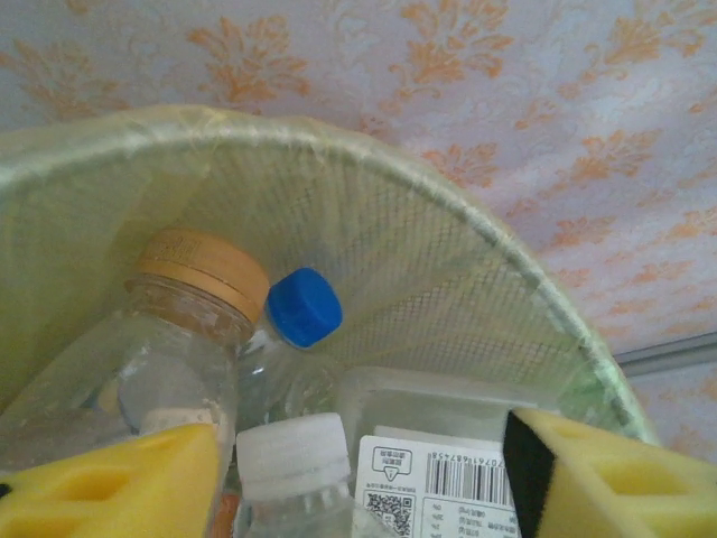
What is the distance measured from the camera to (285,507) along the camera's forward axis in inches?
4.46

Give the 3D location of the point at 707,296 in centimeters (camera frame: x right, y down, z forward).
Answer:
(39.7, 3.0, 48.9)

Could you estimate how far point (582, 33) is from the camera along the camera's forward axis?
0.198 meters

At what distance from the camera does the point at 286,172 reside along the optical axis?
131 millimetres

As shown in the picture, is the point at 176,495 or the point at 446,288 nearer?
the point at 176,495

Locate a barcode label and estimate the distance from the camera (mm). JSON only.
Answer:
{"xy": [448, 476], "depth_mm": 156}

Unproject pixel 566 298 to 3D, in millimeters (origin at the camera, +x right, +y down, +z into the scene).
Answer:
(84, 11, 174)

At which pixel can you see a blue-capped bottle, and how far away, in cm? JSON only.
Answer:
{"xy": [304, 307], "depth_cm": 18.3}

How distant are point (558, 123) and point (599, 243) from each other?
0.555 feet

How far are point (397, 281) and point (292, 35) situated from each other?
0.119m

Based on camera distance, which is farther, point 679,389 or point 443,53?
point 679,389

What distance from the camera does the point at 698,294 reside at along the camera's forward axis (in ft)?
1.581

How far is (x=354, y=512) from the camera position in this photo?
0.125 metres

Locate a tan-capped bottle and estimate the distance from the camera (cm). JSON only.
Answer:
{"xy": [199, 276], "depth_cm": 13.0}

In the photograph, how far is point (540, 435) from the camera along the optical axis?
0.077m

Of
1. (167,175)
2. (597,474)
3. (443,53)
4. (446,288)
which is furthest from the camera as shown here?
(443,53)

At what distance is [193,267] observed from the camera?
13.0 cm

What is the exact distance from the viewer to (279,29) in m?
0.193

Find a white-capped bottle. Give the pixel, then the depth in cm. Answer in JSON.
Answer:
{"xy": [294, 462], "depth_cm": 11.4}

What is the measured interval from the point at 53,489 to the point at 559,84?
253 millimetres

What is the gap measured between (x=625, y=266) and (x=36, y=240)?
46.1cm
